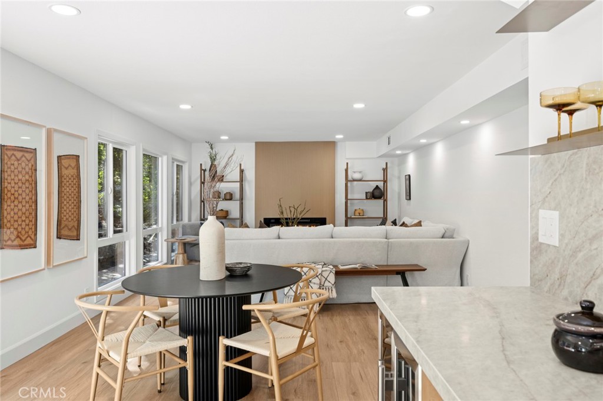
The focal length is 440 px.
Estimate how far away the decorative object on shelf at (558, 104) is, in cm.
136.0
